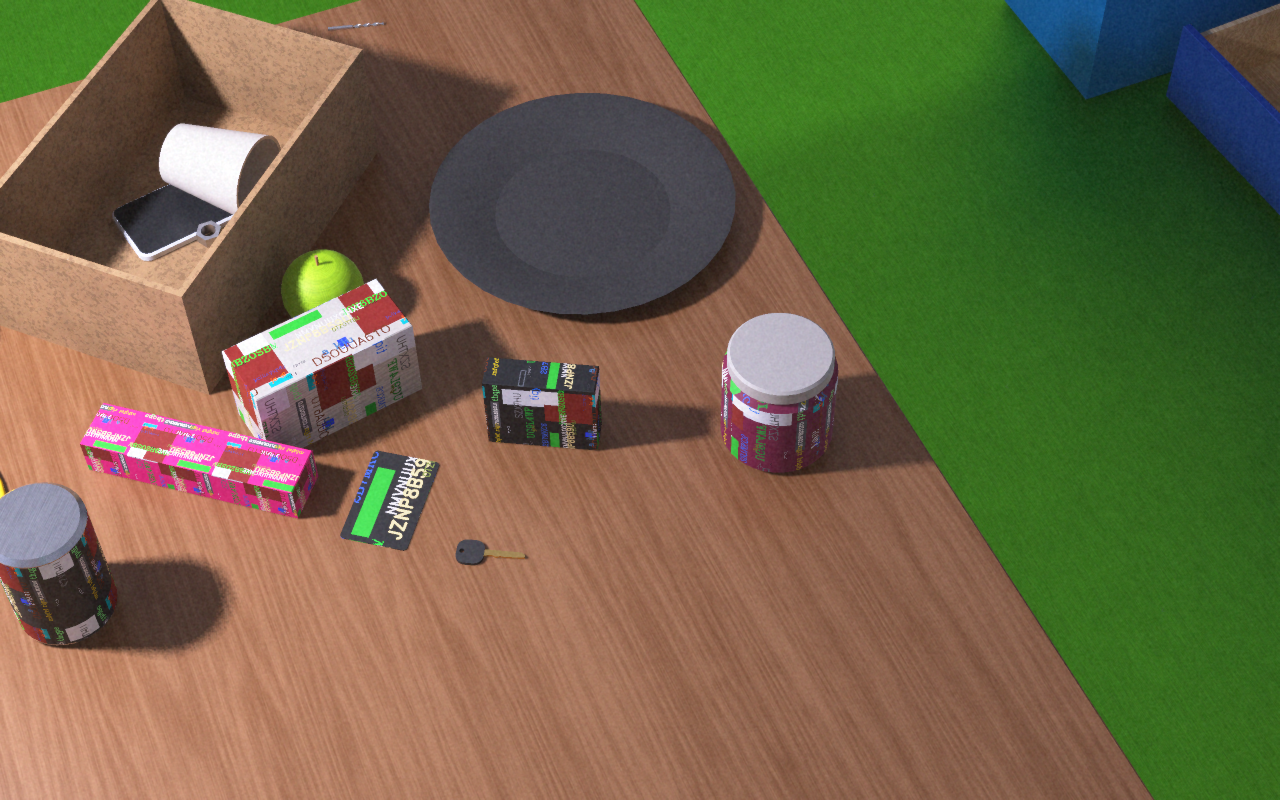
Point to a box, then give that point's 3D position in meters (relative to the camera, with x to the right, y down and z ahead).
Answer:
(324,368), at (-0.242, -0.024, 1.581)

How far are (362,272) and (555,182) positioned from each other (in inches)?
7.47

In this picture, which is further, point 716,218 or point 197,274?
point 716,218

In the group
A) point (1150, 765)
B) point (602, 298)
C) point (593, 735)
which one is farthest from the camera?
point (1150, 765)

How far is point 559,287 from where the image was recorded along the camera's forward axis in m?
1.722

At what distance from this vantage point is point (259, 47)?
178.7cm

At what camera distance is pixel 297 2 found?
3.017 meters

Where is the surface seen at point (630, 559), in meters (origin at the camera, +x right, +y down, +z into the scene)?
(-0.007, 0.121, 1.562)

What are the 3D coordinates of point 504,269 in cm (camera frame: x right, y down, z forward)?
(-11.4, -11.0, 173.4)

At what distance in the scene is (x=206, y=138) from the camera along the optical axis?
174.2cm

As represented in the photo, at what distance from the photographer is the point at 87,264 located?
159.6cm

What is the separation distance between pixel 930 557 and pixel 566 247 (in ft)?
1.394

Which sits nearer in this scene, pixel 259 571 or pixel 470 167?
pixel 259 571

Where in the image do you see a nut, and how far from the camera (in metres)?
[205, 230], 1.762 metres

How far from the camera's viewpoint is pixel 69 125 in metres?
1.716

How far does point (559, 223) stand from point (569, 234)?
0.016 meters

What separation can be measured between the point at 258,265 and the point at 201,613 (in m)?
0.305

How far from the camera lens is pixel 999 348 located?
8.495ft

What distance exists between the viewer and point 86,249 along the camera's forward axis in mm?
1766
